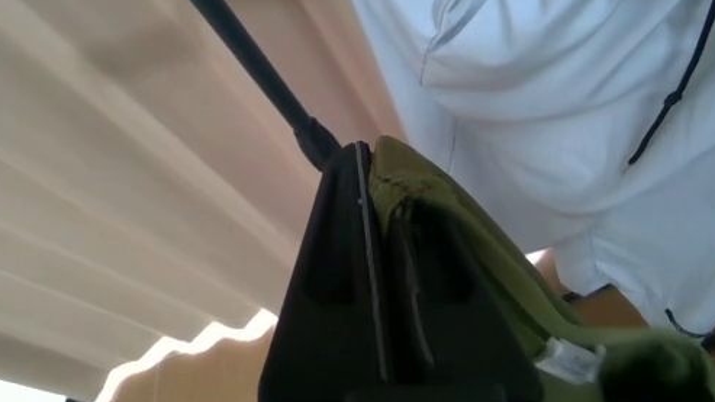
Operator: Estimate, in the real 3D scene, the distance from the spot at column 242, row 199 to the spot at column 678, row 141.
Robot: Approximately 28.5 inches.
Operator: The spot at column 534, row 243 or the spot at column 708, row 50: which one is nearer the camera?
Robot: The spot at column 708, row 50.
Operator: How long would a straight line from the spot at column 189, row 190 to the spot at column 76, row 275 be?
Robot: Approximately 14.8 inches.
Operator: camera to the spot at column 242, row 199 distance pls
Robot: Approximately 36.2 inches.
